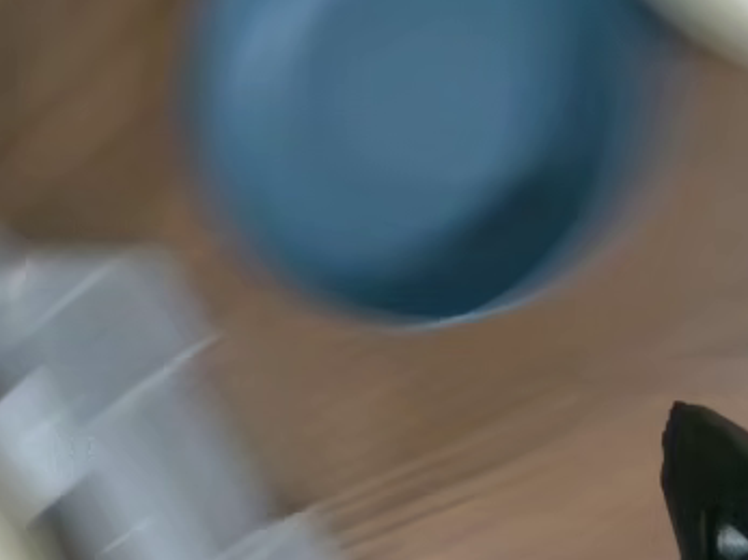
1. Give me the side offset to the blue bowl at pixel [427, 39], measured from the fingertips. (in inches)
2.5 in right, roughly.
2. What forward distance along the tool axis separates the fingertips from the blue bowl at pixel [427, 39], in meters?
Approximately 0.269 m.
